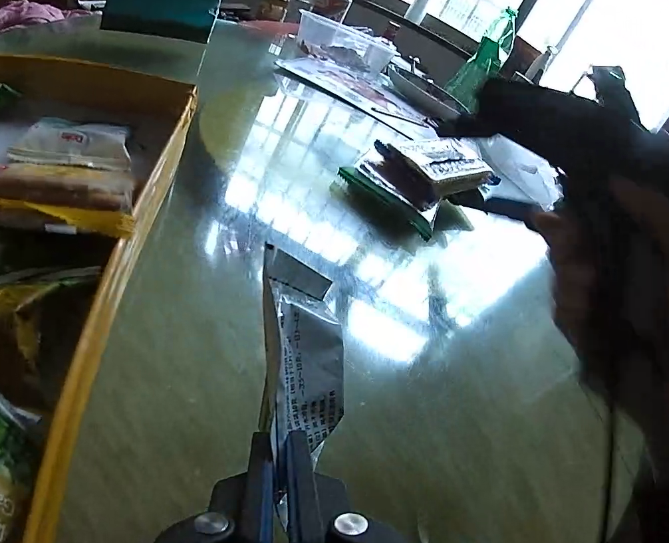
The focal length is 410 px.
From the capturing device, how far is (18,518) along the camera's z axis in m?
0.065

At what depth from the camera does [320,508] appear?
8.1 centimetres

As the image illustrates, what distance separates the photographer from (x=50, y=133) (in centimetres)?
17.2

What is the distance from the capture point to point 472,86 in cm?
83.6

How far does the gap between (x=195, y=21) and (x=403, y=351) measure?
451 mm

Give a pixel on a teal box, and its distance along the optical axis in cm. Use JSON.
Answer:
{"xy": [160, 3], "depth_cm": 38.9}

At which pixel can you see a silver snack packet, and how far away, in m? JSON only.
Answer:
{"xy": [304, 356], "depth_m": 0.134}

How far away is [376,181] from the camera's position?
1.006ft

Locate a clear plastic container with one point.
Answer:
(342, 39)

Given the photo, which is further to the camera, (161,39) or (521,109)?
(161,39)

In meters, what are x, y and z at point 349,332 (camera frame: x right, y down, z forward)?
(0.009, 0.037, 0.247)

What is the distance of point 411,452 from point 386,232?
184 millimetres

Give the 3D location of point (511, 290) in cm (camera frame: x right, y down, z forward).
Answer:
(18.0, 1.3, 38.8)

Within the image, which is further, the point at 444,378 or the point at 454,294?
the point at 454,294

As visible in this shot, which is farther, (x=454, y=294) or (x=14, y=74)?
(x=454, y=294)

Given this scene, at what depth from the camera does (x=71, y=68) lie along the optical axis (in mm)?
211

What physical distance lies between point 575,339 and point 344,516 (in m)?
0.144

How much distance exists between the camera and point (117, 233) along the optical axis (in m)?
0.124

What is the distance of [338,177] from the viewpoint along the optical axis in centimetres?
34.6

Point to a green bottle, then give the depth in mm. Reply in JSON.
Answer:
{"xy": [489, 54], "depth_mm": 771}

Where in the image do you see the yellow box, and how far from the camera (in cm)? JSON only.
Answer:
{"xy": [94, 329], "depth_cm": 10.3}

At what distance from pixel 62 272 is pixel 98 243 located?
18 millimetres
